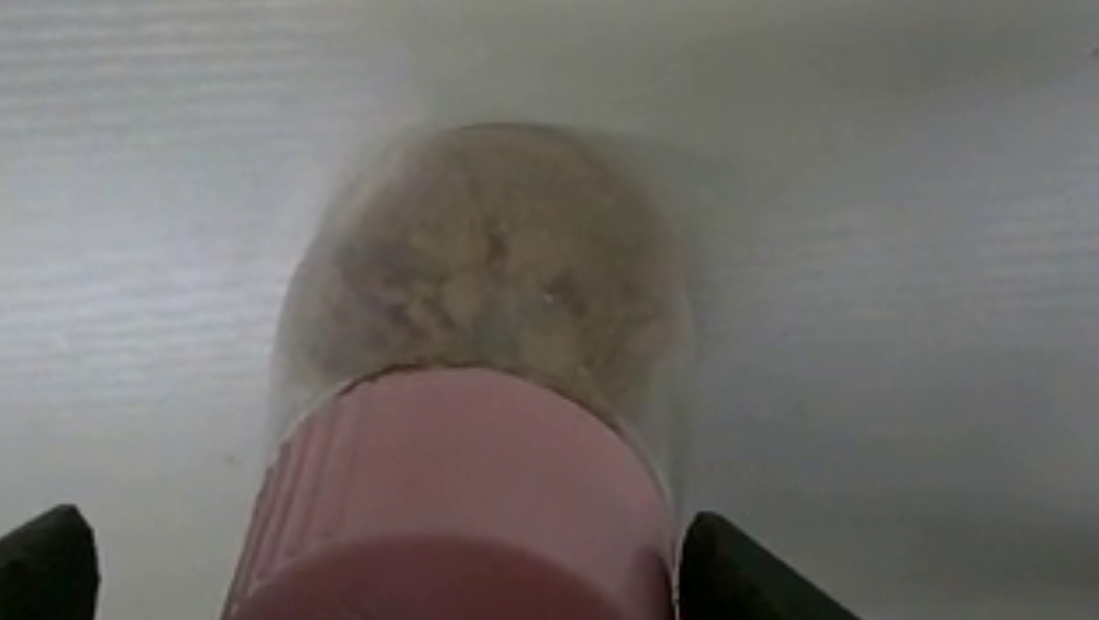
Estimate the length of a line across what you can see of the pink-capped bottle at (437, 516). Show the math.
True size ≈ 4.3 cm
Endpoints: (253, 513), (673, 522)
Size in pixels = √((673 − 253)² + (522 − 513)²) = 420 px
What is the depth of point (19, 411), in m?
0.242
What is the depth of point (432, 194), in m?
0.213
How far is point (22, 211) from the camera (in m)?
0.226
